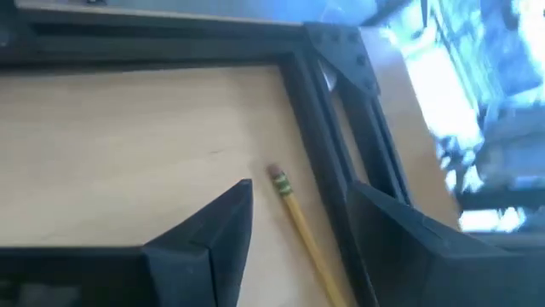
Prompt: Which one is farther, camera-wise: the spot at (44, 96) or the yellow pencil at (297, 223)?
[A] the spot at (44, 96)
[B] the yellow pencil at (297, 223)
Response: B

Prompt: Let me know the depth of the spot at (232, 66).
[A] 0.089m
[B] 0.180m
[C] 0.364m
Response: B

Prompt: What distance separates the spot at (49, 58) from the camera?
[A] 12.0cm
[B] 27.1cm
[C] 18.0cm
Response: A

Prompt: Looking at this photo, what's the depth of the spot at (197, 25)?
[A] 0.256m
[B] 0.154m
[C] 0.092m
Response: B

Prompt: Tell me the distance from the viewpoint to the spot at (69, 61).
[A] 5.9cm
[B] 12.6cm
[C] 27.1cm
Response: B

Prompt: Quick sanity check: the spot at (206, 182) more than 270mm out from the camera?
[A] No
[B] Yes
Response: A

